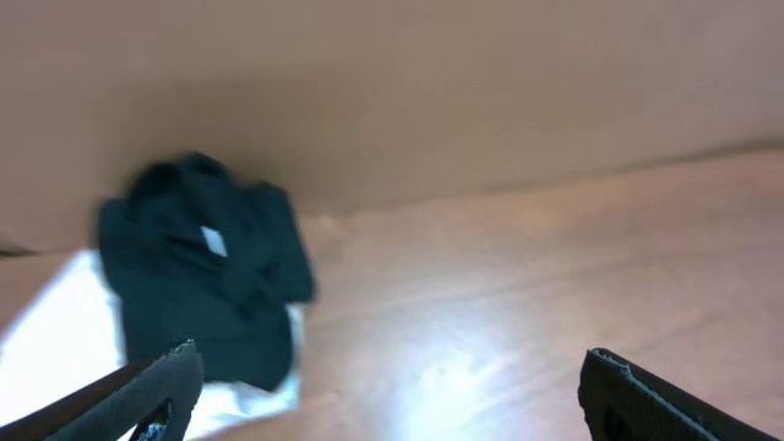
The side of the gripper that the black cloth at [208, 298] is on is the left.
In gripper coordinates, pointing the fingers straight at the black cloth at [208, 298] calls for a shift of 6.9 inches left and 6.3 inches down.
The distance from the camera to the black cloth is 14.8 inches.
